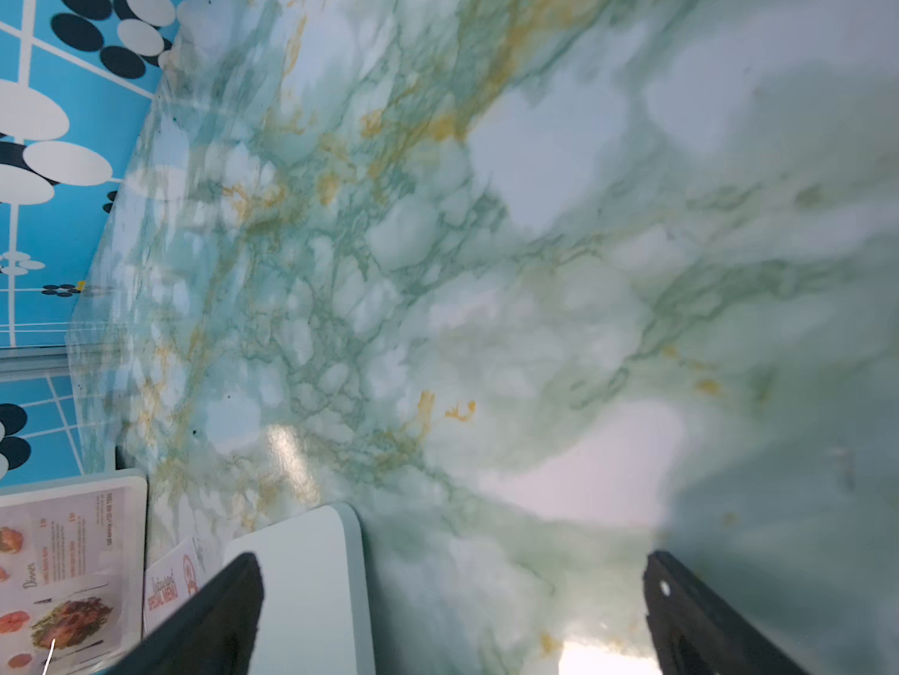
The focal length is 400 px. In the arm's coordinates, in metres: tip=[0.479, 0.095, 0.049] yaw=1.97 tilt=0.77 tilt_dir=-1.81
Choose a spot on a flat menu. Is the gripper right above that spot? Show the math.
Flat menu: pixel (172, 586)
Going straight down, the gripper lands at: (520, 517)
Offset right in the image ≈ -0.336 m
Offset up in the image ≈ -0.151 m
Image right, in the arm's axes = (cos(yaw), sin(yaw)) = (cos(1.97), sin(1.97)) = (-0.389, 0.921)
Image up, in the arm's axes = (-sin(yaw), cos(yaw)) = (-0.921, -0.389)
Move = offset right × image right + offset up × image up = -0.336 × (-0.389, 0.921) + (-0.151) × (-0.921, -0.389) = (0.270, -0.251) m
Goal = tip + move = (0.479, 0.095) + (0.270, -0.251) = (0.749, -0.156) m
Length of the move = √(0.270² + (-0.251)²) = 0.369 m
Lined up (within 0.02 m)? 0.369 ≥ 0.02, so no
